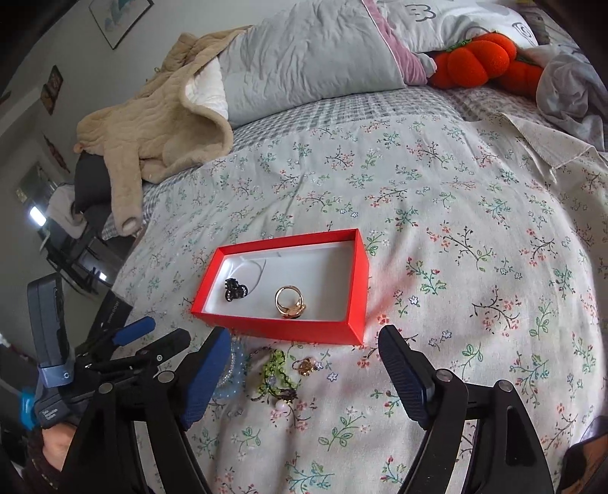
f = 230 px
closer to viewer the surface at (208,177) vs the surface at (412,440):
the surface at (412,440)
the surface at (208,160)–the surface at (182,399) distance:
23.2 in
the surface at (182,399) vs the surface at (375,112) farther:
the surface at (375,112)
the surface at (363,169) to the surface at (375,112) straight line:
6.7 in
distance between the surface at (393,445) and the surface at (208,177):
24.5 in
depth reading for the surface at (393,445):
5.5 in
